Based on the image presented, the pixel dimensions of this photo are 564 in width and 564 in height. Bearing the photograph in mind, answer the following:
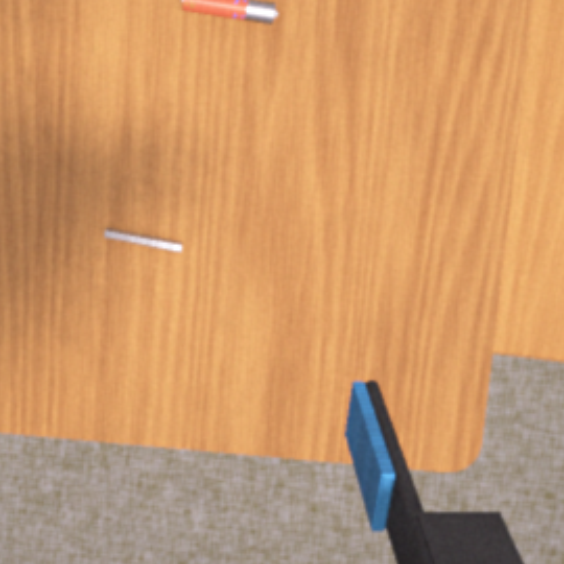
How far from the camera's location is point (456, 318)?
0.415 meters

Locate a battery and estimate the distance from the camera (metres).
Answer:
(228, 7), 0.360 metres

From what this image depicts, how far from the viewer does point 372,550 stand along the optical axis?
115.4 centimetres

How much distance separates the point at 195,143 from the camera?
15.12 inches

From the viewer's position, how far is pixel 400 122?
0.389m

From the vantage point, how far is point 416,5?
1.236 feet

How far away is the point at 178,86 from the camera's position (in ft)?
1.236

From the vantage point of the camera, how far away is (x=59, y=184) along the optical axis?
384 mm

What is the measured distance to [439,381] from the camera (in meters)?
0.422
